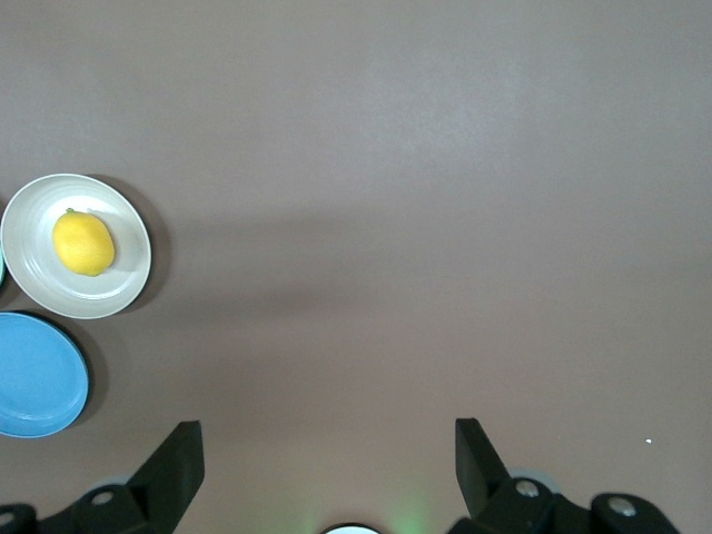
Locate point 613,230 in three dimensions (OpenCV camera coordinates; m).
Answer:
(0.345, -0.051, 0.579)

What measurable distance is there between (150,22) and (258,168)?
0.711ft

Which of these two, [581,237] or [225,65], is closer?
[225,65]

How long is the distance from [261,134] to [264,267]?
6.97 inches

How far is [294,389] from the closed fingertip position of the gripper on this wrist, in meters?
0.492

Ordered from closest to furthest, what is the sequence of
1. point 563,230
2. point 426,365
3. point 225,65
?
point 225,65 → point 563,230 → point 426,365

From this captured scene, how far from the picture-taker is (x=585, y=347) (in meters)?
0.617

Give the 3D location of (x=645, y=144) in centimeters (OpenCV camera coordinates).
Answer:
(37.3, -16.2, 55.4)

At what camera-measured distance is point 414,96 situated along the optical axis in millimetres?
543

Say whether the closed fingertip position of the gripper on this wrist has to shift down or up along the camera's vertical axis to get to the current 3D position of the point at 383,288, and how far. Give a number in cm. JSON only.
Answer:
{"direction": "up", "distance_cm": 3.2}

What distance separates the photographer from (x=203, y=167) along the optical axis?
566 millimetres

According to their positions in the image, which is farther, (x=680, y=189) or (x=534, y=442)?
(x=534, y=442)

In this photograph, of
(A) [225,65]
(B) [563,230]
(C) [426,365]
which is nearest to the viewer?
(A) [225,65]

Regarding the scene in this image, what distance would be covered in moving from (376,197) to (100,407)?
0.517 m

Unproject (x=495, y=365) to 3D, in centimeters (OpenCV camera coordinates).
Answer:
(19.9, 14.1, 62.4)

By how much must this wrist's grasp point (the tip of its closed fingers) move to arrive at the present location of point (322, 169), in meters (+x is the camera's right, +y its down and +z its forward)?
(-0.037, -0.190, 0.401)

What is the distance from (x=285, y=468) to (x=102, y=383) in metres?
0.302

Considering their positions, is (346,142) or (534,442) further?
(534,442)

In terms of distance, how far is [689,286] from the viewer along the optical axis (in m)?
0.596

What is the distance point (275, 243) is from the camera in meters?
0.587

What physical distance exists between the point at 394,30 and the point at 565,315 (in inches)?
17.50

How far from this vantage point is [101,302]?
1.915 feet

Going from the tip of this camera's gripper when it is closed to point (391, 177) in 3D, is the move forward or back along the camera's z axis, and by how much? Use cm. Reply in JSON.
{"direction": "forward", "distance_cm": 40.3}

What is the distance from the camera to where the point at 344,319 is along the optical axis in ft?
2.001

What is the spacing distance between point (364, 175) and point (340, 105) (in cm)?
9.3

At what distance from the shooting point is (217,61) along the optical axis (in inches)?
21.10

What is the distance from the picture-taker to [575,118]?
547mm
